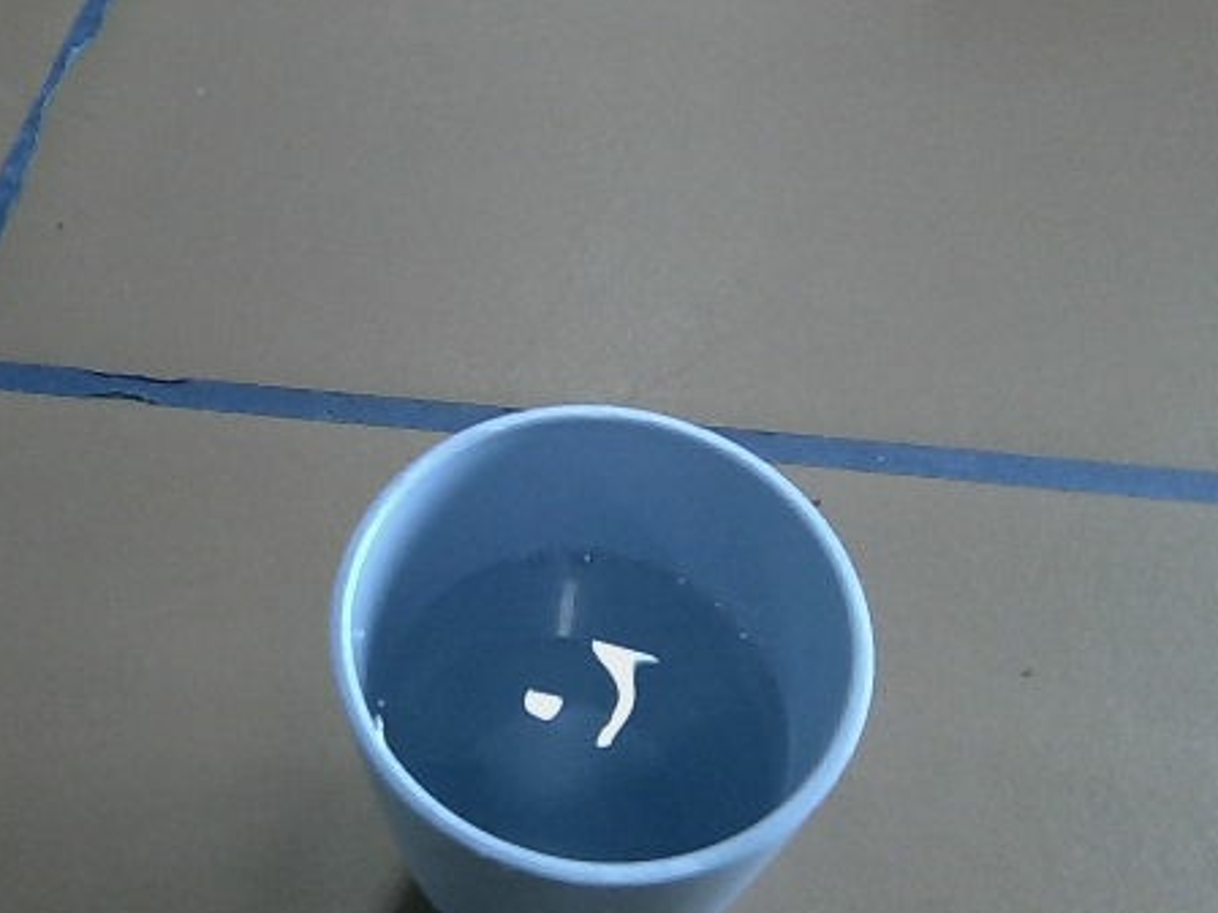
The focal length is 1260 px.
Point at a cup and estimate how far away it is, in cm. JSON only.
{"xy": [602, 629], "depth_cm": 24.9}
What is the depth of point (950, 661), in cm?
29.5
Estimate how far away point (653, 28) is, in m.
0.426
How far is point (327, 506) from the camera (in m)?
0.318
